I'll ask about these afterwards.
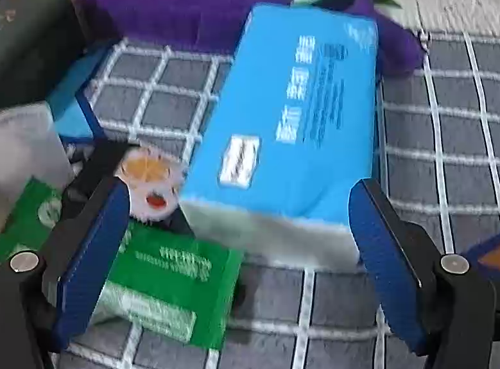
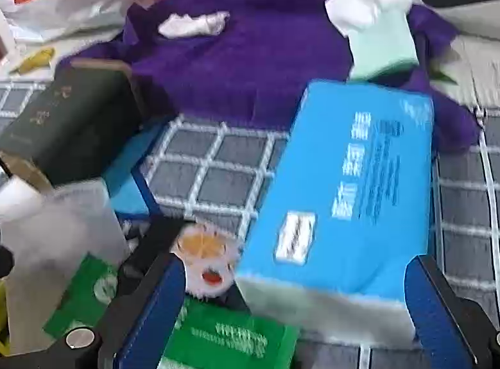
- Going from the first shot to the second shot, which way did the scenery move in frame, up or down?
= down
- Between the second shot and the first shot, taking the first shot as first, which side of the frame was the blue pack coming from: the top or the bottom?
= the top
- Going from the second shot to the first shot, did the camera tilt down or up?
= down
